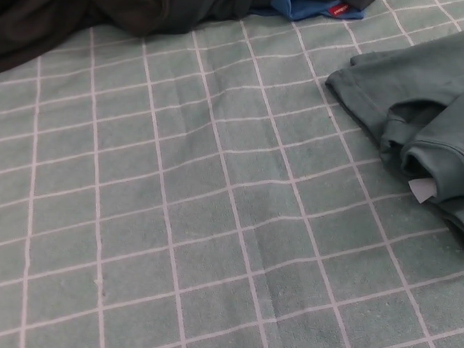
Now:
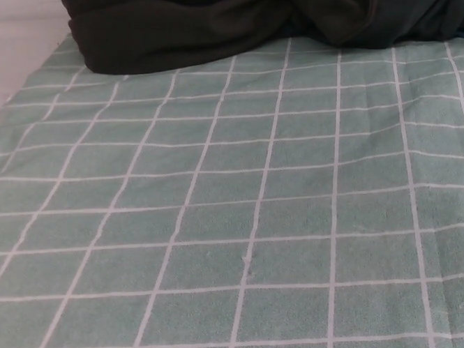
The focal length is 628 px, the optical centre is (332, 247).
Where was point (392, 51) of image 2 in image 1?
[193, 36]
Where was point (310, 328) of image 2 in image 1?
[165, 335]
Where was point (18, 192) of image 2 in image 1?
out of view
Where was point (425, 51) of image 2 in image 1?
[224, 33]
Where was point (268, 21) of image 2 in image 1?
[65, 17]
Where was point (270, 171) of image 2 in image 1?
[101, 187]
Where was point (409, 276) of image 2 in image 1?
[238, 273]
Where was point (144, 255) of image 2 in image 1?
[3, 294]
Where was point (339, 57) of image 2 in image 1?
[144, 47]
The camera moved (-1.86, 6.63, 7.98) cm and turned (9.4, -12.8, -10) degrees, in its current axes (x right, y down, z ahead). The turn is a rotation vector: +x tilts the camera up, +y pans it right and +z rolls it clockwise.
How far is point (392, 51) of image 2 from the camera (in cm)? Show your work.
Match in image 1: (193, 36)
Lens distortion: small
Corrected for the turn = (193, 36) rotated by (-9.4, 12.8, 10) degrees = (365, 141)
Shift in y = 141 - 51 = 90 px
Pixels from centre = 141 - 247 = -106 px
Depth = (focal length × move down - pixels from centre × move ahead) / shift = (628 × 6.63 - (-106) × 7.98) / 90 = (4163.64 - (-845.88)) / 90 = 5009.52 / 90 = 55.7 cm
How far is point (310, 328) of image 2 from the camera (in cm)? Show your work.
Match in image 1: (165, 335)
Lens distortion: small
Corrected for the turn = (165, 335) rotated by (-9.4, 12.8, 10) degrees = (284, 420)
Shift in y = 420 - 328 = 92 px
Pixels from centre = 420 - 247 = 173 px
Depth = (focal length × move down - pixels from centre × move ahead) / shift = (628 × 6.63 - 173 × 7.98) / 92 = (4163.64 - 1380.54) / 92 = 2783.1 / 92 = 30.3 cm
